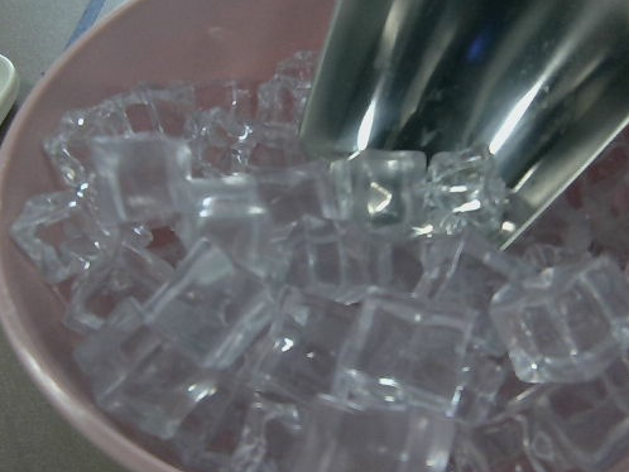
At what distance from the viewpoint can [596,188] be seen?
173 millimetres

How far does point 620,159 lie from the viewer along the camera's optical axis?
18.9cm

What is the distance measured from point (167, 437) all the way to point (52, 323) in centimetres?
3.7

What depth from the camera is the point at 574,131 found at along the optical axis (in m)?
0.174

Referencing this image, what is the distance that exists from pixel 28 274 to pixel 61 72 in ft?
0.219

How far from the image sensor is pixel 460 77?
0.542 ft

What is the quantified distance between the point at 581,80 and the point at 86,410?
157 mm

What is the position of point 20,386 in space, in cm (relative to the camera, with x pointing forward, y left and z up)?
(22.3, 11.2, -5.8)

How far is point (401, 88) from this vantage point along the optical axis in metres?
0.192

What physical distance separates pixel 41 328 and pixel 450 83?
0.123m

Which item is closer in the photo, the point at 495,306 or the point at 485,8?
the point at 495,306

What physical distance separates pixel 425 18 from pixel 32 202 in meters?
0.126

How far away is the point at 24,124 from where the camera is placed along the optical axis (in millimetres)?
162

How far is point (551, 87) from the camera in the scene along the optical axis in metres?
0.174

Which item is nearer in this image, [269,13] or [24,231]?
[24,231]

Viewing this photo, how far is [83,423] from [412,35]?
0.143m

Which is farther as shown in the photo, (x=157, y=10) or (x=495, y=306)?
(x=157, y=10)

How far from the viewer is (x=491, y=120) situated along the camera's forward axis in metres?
0.166

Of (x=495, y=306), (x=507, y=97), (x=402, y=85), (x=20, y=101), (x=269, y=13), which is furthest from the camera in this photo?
(x=20, y=101)

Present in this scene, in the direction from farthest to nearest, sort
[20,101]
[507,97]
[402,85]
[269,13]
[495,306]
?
[20,101] → [269,13] → [402,85] → [507,97] → [495,306]

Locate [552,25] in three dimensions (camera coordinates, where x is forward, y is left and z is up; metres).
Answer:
(0.171, -0.069, 0.061)

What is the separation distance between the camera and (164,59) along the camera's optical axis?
0.207m

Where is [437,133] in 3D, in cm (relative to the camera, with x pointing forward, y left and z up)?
(17.2, -3.6, 3.0)
